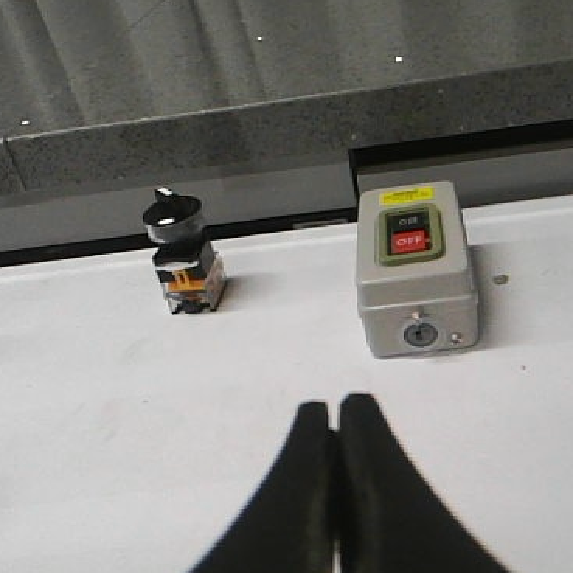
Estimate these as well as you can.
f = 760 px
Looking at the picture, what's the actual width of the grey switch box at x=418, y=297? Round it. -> 6 centimetres wide.
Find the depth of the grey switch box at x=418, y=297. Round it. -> Around 37 centimetres.
